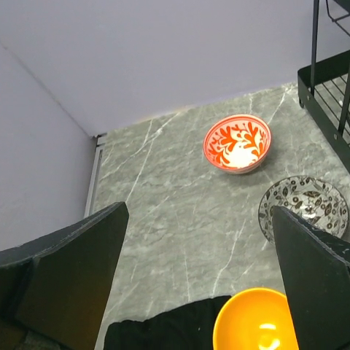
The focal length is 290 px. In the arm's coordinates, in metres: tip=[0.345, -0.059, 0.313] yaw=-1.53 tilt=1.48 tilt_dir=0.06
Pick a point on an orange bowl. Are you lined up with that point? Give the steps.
Orange bowl: pixel (259, 320)
Spot straight below the gripper: (258, 303)
Error right in the image: about -0.002 m
Error up in the image: about -0.017 m
Image right, in the arm's axes = (cos(yaw), sin(yaw)) = (cos(-1.53), sin(-1.53)) = (0.041, -0.999)
Image up, in the arm's axes = (-sin(yaw), cos(yaw)) = (0.999, 0.041)
Move = error right * image right + error up * image up = -0.002 * (0.041, -0.999) + (-0.017) * (0.999, 0.041) = (-0.017, 0.001) m
Target = tip + move = (0.345, -0.059) + (-0.017, 0.001) = (0.328, -0.058) m
Distance to move = sqrt((-0.017)^2 + 0.001^2) = 0.017 m
Lined up (within 0.02 m)? 0.017 < 0.02, so yes
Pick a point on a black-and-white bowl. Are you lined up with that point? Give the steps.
Black-and-white bowl: pixel (305, 208)
Spot straight below the gripper: (258, 303)
Error right in the image: about 0.080 m
Error up in the image: about 0.135 m
Image right, in the arm's axes = (cos(yaw), sin(yaw)) = (cos(-1.53), sin(-1.53)) = (0.041, -0.999)
Image up, in the arm's axes = (-sin(yaw), cos(yaw)) = (0.999, 0.041)
Move = error right * image right + error up * image up = 0.080 * (0.041, -0.999) + 0.135 * (0.999, 0.041) = (0.138, -0.074) m
Target = tip + move = (0.345, -0.059) + (0.138, -0.074) = (0.483, -0.133) m
Distance to move = sqrt(0.138^2 + (-0.074)^2) = 0.157 m
Lined up (within 0.02 m)? 0.157 >= 0.02, so no
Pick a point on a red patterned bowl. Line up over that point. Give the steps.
Red patterned bowl: pixel (237, 144)
Spot straight below the gripper: (258, 303)
Error right in the image: about -0.017 m
Error up in the image: about 0.276 m
Image right, in the arm's axes = (cos(yaw), sin(yaw)) = (cos(-1.53), sin(-1.53)) = (0.041, -0.999)
Image up, in the arm's axes = (-sin(yaw), cos(yaw)) = (0.999, 0.041)
Move = error right * image right + error up * image up = -0.017 * (0.041, -0.999) + 0.276 * (0.999, 0.041) = (0.275, 0.028) m
Target = tip + move = (0.345, -0.059) + (0.275, 0.028) = (0.620, -0.031) m
Distance to move = sqrt(0.275^2 + 0.028^2) = 0.276 m
Lined up already (within 0.02 m)? 0.276 >= 0.02, so no
